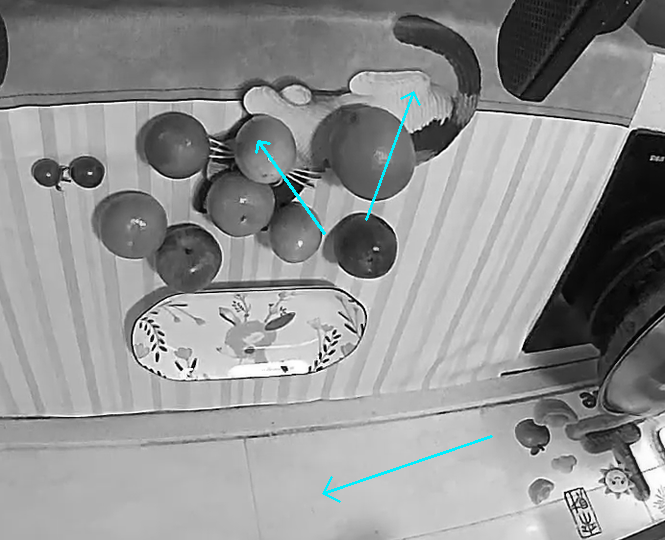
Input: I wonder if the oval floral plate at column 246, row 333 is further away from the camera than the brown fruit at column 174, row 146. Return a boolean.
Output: True
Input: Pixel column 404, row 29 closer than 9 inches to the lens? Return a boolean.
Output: False
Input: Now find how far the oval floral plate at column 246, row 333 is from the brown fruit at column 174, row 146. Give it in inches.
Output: 11.7
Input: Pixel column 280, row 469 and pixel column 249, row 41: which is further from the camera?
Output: pixel column 280, row 469
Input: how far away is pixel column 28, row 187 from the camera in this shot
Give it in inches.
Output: 19.8
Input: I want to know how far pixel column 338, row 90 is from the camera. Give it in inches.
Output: 20.4
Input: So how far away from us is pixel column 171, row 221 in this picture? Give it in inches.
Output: 22.6
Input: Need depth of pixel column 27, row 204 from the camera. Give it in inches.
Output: 20.2
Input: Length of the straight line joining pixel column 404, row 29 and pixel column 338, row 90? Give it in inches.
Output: 3.3
